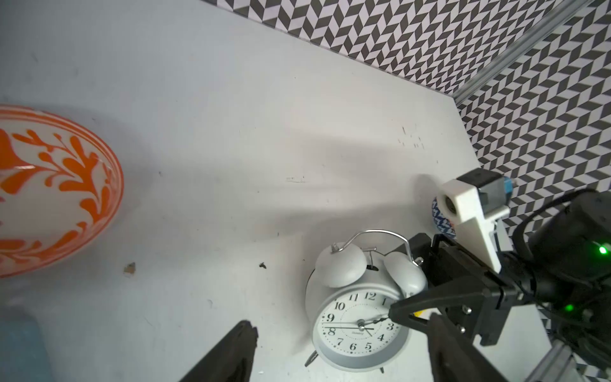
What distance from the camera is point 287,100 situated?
1.246 feet

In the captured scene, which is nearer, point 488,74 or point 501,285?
point 501,285

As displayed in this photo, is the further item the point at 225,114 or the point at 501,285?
the point at 225,114

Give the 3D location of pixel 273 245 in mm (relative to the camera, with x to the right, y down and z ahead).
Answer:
(-50, 61, 279)

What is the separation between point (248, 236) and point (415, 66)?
645 mm

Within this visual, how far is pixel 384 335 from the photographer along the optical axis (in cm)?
22.9

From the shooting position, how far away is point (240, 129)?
314 millimetres

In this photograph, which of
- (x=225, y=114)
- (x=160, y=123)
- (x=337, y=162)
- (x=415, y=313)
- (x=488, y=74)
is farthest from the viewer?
(x=488, y=74)

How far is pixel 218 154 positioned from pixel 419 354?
0.413 metres

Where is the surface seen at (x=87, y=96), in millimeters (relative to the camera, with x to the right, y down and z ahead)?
(-249, -103, 236)

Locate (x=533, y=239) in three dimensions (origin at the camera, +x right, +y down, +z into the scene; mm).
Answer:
(220, 41, 211)

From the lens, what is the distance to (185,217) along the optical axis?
242 mm

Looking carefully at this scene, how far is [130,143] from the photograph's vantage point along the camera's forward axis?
0.241 meters

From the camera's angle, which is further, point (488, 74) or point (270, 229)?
point (488, 74)

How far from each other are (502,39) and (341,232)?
0.719 meters

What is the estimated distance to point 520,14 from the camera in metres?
0.537

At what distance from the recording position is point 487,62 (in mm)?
662

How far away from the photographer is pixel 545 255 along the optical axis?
0.657 feet

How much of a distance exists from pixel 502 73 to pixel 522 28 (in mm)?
105

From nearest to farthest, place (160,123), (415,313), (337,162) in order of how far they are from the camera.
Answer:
1. (415,313)
2. (160,123)
3. (337,162)

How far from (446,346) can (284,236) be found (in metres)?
0.228

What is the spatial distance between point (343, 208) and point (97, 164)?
300 mm

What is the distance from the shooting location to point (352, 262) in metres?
0.199
